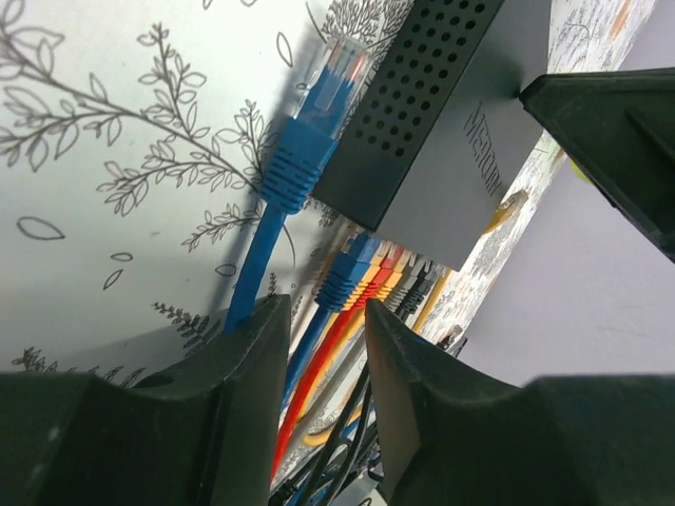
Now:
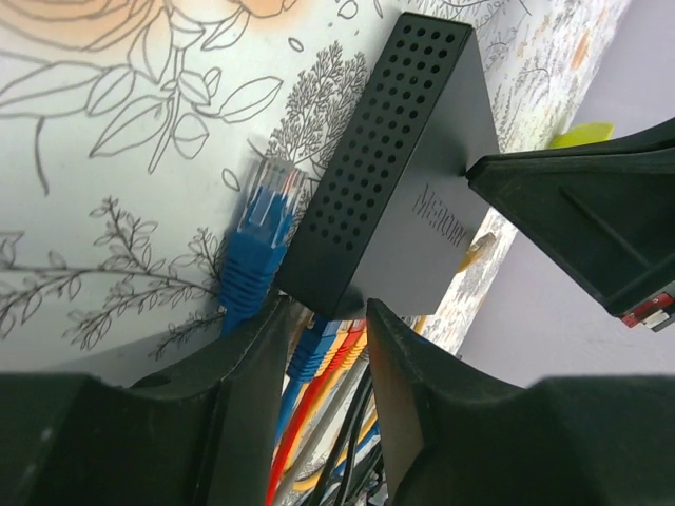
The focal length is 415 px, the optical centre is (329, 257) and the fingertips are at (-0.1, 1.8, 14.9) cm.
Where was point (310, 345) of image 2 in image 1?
[345, 268]
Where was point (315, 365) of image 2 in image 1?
[347, 294]
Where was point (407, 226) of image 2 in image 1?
[455, 148]
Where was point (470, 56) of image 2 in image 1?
out of view
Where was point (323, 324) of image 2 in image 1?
[360, 245]
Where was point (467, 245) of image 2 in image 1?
[498, 201]
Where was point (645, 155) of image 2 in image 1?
out of view
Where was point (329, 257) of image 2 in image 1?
[374, 167]
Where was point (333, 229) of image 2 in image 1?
[382, 135]
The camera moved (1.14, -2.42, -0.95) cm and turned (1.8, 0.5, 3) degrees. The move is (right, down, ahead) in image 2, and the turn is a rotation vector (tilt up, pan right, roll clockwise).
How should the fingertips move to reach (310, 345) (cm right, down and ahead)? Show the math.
Match in image 1: (345, 268)
Lens distortion: small
Corrected for the turn = (345, 268) rotated by (-1.8, -0.5, -3) degrees = (342, 280)
Parallax in y = 280 − 345 = -65 px
Pixels from centre = 280 − 257 = 23 px
Depth = (focal length × move down − pixels from centre × move ahead) / parallax = (415 × (-2.42) − 23 × (-0.95)) / (-65) = (-1004.3 − (-21.85)) / (-65) = -982.45 / (-65) = 15.1 cm
Right of the camera = (x − centre x) × depth / focal length = (310 − 329) × 15.1 / 415 = -0.7 cm
Down from the camera = (y − centre y) × depth / focal length = (345 − 257) × 15.1 / 415 = 3.2 cm
Offset = (right, down, depth) − fingertips = (-0.7, 3.2, 15.1) − (-0.1, 1.8, 14.9) = (-0.6, 1.4, 0.2) cm
If I closed now, would that point be between the fingertips? yes
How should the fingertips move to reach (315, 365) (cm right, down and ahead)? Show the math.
Match in image 1: (347, 294)
Lens distortion: small
Corrected for the turn = (347, 294) rotated by (-1.8, -0.5, -3) degrees = (346, 306)
Parallax in y = 306 − 365 = -59 px
Pixels from centre = 306 − 257 = 49 px
Depth = (focal length × move down − pixels from centre × move ahead) / parallax = (415 × (-2.42) − 49 × (-0.95)) / (-59) = (-1004.3 − (-46.55)) / (-59) = -957.75 / (-59) = 16.2 cm
Right of the camera = (x − centre x) × depth / focal length = (315 − 329) × 16.2 / 415 = -0.5 cm
Down from the camera = (y − centre y) × depth / focal length = (365 − 257) × 16.2 / 415 = 4.2 cm
Offset = (right, down, depth) − fingertips = (-0.5, 4.2, 16.2) − (-0.1, 1.8, 14.9) = (-0.4, 2.4, 1.3) cm
If I closed now, would that point be between the fingertips? no
